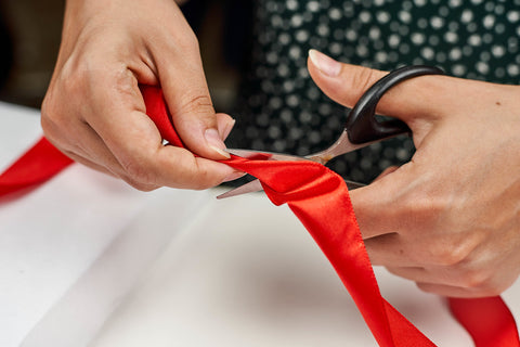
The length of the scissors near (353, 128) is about 12.5cm.
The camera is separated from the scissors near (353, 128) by 39.0cm.
